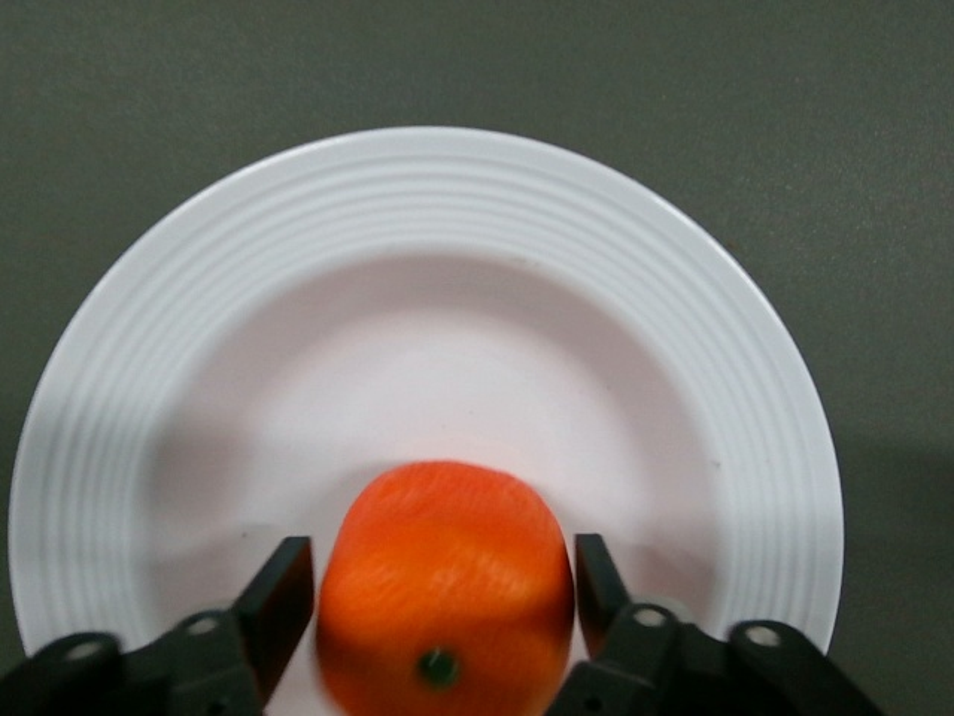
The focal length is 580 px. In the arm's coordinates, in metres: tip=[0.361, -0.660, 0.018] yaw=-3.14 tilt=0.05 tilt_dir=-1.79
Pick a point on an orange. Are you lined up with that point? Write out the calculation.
Orange: pixel (443, 586)
Going straight down, the gripper lands at: (445, 582)
Gap right in the picture ≈ 0.002 m
Gap up in the picture ≈ 0.015 m
Picture right, in the arm's axes = (cos(yaw), sin(yaw)) = (cos(-3.14), sin(-3.14)) = (-1.000, -0.002)
Picture up, in the arm's axes = (-sin(yaw), cos(yaw)) = (0.002, -1.000)
Move = gap right × picture right + gap up × picture up = 0.002 × (-1.000, -0.002) + 0.015 × (0.002, -1.000) = (-0.002, -0.015) m
Goal = tip + move = (0.361, -0.660) + (-0.002, -0.015) = (0.359, -0.675) m
Distance to move = √((-0.002)² + (-0.015)²) = 0.015 m
Lined up (within 0.02 m)? 0.015 < 0.02, so yes
